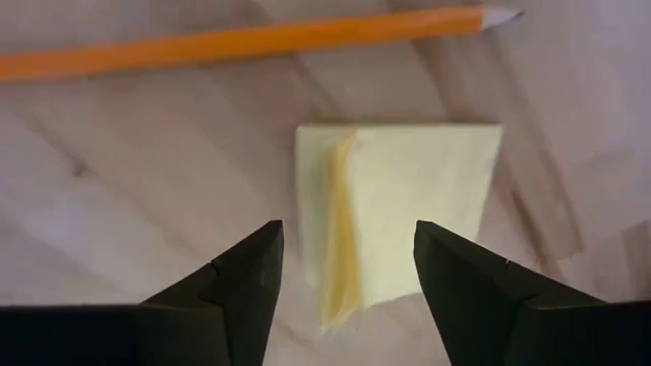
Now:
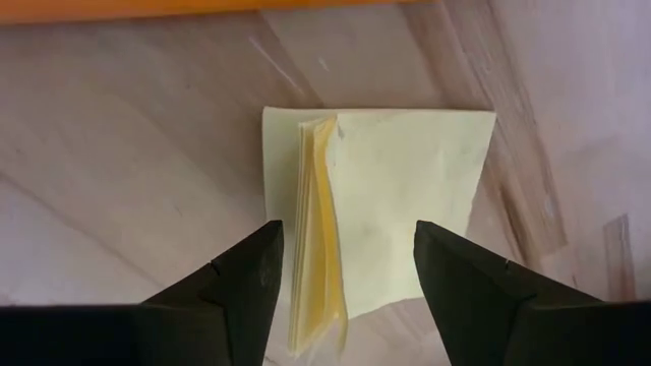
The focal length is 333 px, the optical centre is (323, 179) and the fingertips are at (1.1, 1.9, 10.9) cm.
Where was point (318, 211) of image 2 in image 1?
[340, 212]
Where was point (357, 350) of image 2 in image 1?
[377, 335]
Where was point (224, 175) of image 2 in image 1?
[266, 181]
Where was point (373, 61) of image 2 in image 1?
[390, 85]
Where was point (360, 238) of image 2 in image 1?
[378, 236]
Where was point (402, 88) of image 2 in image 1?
[415, 106]
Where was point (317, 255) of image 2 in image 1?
[339, 249]
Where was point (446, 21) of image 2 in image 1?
[452, 53]
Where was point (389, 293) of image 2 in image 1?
[404, 286]
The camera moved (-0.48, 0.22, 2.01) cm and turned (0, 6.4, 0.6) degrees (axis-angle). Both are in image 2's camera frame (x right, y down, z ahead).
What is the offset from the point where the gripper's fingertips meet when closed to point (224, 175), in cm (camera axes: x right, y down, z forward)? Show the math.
In image 1: (266, 181)
Lens distortion: small
Without the rotation = (266, 181) rotated by (0, -6.4, -0.6) degrees = (227, 182)
Disparity in y = 182 - 175 = 7 px, too small to triangulate
Depth ~ 10.7 cm
Right of the camera = (x - centre x) * depth / focal length = (224 - 323) * 10.7 / 333 = -3.2 cm
Down from the camera = (y - centre y) * depth / focal length = (175 - 179) * 10.7 / 333 = -0.1 cm
Offset = (right, down, depth) - fingertips = (-3.2, -0.1, 10.7) - (1.1, 1.9, 10.9) = (-4.3, -2.0, -0.2) cm
Between the fingers? no
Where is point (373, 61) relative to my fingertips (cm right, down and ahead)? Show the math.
In image 1: (390, 85)
Lens distortion: small
Without the rotation = (390, 85) rotated by (0, -6.4, -0.6) degrees = (351, 86)
Disparity in y = 86 - 61 = 25 px
Pixels from centre = 86 - 179 = -93 px
Depth = (focal length * move down - pixels from centre * move ahead) / disparity = (333 * 0.22 - (-93) * 2.01) / 25 = (73.26 - (-186.93)) / 25 = 260.19 / 25 = 10.4 cm
Right of the camera = (x - centre x) * depth / focal length = (373 - 323) * 10.4 / 333 = 1.6 cm
Down from the camera = (y - centre y) * depth / focal length = (61 - 179) * 10.4 / 333 = -3.7 cm
Offset = (right, down, depth) - fingertips = (1.6, -3.7, 10.4) - (1.1, 1.9, 10.9) = (0.5, -5.6, -0.5) cm
Between the fingers? no
